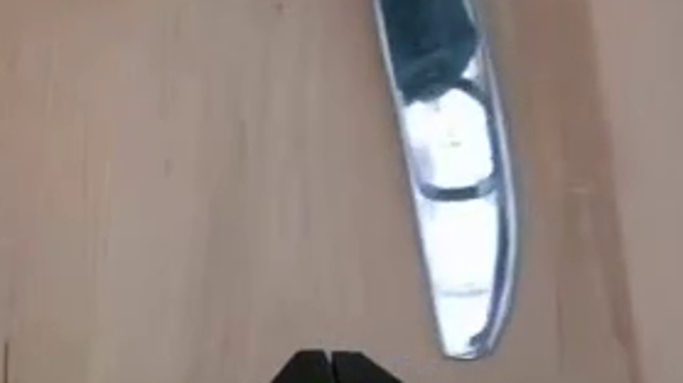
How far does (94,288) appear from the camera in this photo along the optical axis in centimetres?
14.3

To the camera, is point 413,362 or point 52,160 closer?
point 413,362

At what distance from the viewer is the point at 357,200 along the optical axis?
0.15 metres

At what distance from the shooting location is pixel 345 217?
0.14 m

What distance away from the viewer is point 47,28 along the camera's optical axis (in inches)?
6.69

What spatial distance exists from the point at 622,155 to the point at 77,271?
0.10 m

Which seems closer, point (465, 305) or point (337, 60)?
point (465, 305)

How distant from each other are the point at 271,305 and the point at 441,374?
0.03 meters

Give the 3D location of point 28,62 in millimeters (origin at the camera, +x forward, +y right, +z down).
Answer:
(167, -67, -28)

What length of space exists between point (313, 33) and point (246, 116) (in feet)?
0.07

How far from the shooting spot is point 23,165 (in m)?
0.16

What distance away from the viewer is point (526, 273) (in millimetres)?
138

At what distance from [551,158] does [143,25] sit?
87 millimetres

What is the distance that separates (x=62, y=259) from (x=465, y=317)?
75mm

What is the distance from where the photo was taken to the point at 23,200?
152 millimetres

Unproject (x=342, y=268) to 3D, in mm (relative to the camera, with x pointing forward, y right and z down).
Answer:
(141, 0, 14)

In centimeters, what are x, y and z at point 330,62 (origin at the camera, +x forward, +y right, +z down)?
(16.0, -0.3, -2.5)

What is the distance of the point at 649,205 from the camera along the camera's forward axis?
14.2 cm

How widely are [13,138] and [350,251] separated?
74mm

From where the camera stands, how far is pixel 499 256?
139mm
